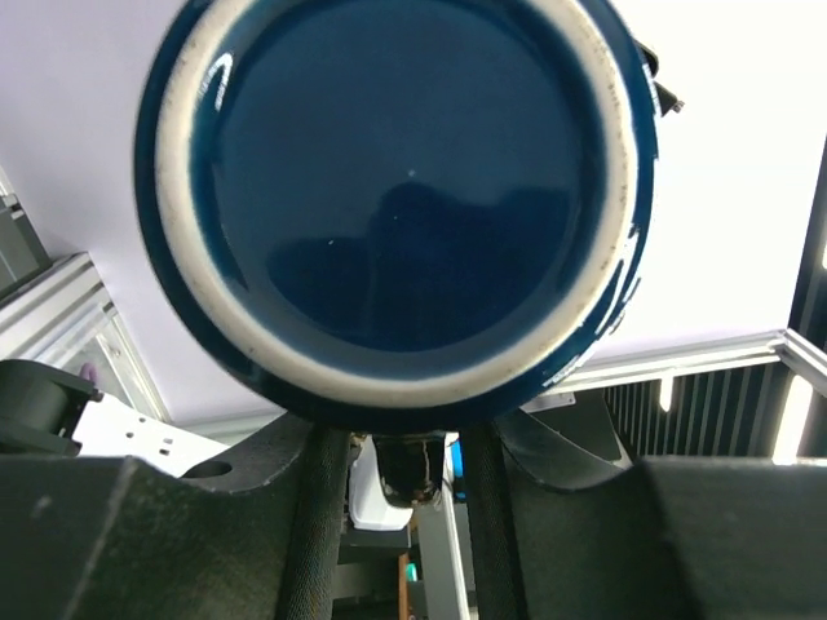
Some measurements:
How far does the dark blue mug at (394,193) sit from the gripper fingertips (millimeters)? Number only.
Answer: 76
